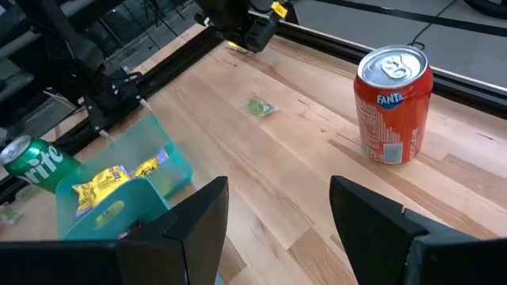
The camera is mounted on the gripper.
The object referred to as the red Fanta can near x=393, y=103 is roughly 5.0 in long.
From the lens, the small green sweet near x=259, y=107 is about 17.3 in away.
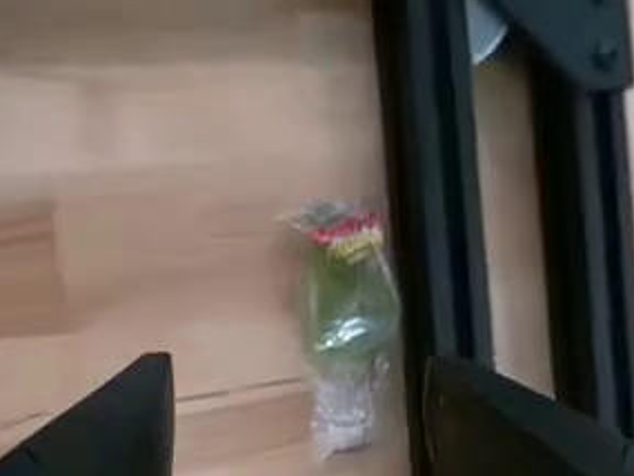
The object referred to as the stray green-wrapped sweet near x=345, y=321 is roughly 2.9 in long.
From the lens, the stray green-wrapped sweet near x=345, y=321 is about 8.7 in away.
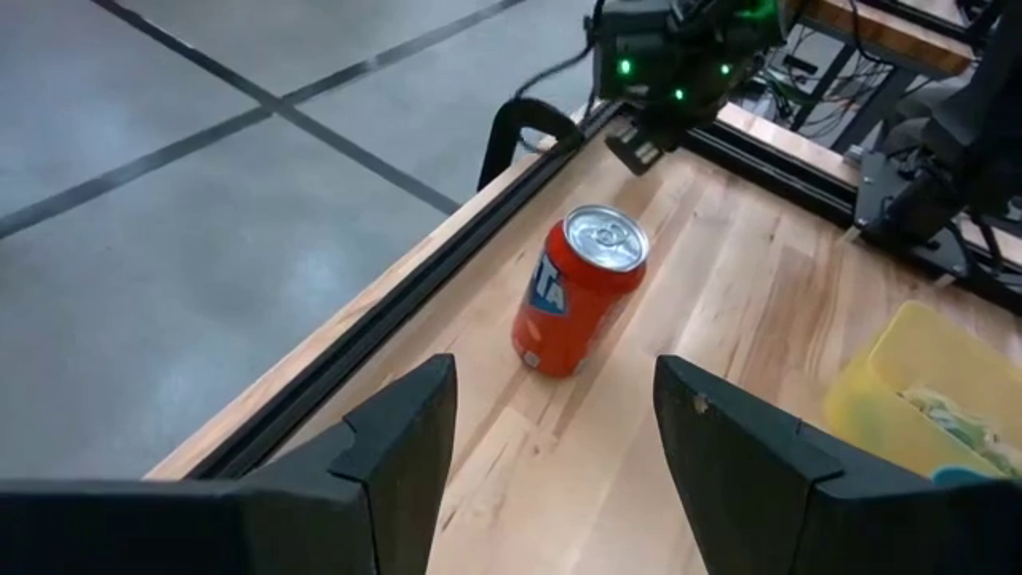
The object referred to as the red can near x=578, y=291 is roughly 5.0 in long.
From the lens, the red can near x=578, y=291 is about 12.2 in away.
